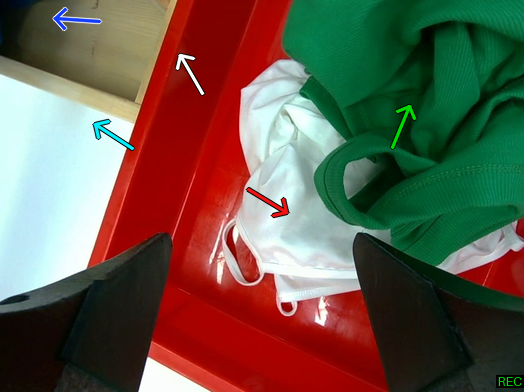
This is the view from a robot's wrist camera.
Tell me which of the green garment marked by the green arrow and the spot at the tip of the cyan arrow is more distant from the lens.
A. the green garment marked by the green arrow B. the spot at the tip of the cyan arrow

B. the spot at the tip of the cyan arrow

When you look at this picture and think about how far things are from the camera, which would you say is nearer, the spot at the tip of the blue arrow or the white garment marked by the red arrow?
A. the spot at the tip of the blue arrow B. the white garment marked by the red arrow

B. the white garment marked by the red arrow

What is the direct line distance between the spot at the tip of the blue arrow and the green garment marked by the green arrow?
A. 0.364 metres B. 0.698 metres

A. 0.364 metres

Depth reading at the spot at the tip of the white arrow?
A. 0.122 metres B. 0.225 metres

B. 0.225 metres

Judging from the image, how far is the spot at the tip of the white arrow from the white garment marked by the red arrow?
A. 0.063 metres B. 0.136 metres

B. 0.136 metres

